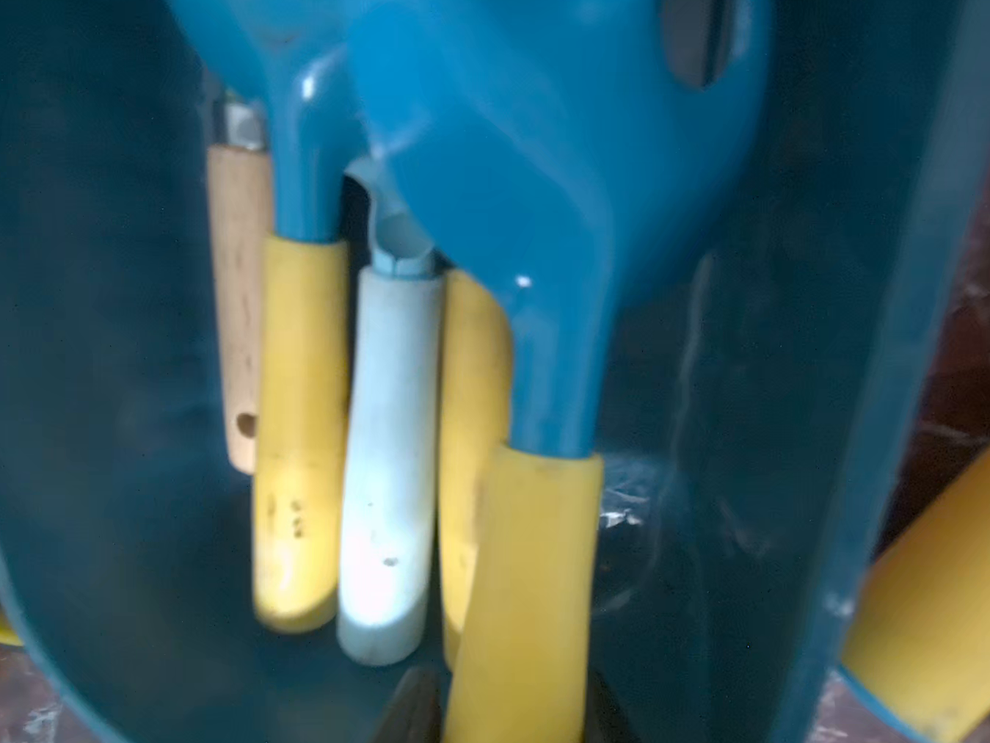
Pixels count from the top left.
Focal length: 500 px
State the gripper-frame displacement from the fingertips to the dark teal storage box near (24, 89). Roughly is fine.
Left: 10 cm; up: 10 cm; forward: 5 cm
